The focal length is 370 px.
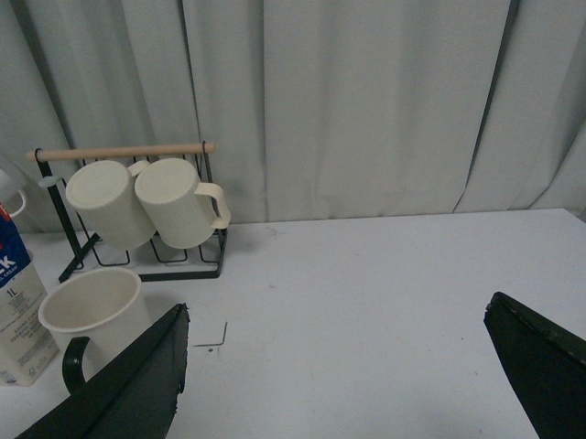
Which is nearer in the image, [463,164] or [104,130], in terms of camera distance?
[104,130]

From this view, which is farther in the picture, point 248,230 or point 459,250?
point 248,230

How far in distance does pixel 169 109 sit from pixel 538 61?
0.505 metres

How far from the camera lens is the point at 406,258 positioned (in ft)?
1.816

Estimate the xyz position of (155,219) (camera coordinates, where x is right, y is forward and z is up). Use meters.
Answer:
(-0.171, 0.448, 0.005)

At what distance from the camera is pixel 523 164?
1.927 feet

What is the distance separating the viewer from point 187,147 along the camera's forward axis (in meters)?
0.481

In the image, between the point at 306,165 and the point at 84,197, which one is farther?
the point at 306,165

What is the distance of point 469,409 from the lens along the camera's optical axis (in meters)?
0.344

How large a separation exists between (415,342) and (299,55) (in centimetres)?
38.2

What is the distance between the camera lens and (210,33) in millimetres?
447

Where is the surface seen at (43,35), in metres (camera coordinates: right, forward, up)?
(-0.320, 0.462, 0.242)

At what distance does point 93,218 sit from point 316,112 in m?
0.321

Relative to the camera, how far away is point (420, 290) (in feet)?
1.608

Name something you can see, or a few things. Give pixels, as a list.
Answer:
- cup (92, 315)

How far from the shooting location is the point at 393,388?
366 millimetres

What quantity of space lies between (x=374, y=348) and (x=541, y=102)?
0.429 meters

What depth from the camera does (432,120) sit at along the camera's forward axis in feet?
1.763
